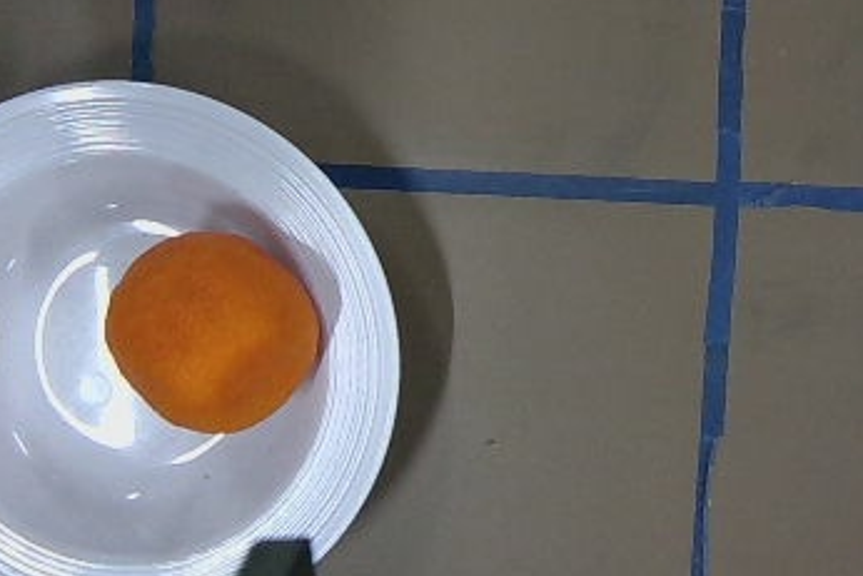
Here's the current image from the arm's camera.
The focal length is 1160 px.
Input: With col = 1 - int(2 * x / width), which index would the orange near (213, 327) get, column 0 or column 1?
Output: column 1
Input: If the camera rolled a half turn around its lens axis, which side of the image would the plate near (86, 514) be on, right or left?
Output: right
